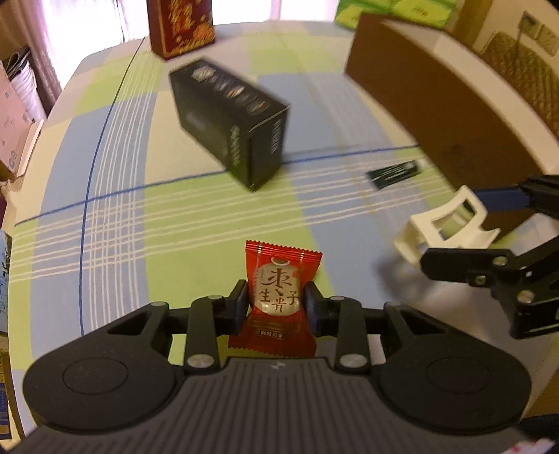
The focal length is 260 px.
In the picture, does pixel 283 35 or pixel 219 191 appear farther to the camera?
pixel 283 35

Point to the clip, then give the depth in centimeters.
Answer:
(450, 224), 14.4 centimeters

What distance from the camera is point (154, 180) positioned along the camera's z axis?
23.7 cm

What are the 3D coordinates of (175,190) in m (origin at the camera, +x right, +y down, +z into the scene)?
(-0.099, -0.032, 0.234)

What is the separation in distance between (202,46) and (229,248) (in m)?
0.38

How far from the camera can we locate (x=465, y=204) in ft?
0.51

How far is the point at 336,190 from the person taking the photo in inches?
9.94

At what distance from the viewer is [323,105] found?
1.031ft

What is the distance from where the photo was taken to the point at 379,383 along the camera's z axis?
0.166 feet

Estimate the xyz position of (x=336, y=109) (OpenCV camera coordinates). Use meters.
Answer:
(0.077, -0.151, 0.314)

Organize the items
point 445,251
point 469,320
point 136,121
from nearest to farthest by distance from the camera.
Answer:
point 445,251 → point 469,320 → point 136,121

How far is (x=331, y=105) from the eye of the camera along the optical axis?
317 mm

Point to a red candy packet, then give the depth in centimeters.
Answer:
(279,276), 14.1 centimeters

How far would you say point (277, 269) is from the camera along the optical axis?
146mm

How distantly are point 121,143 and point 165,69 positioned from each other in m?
0.17

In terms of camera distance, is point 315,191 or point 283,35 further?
point 283,35

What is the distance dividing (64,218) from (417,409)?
0.31 m

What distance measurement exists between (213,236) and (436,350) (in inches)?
7.45

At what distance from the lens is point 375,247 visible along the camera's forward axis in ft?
0.74
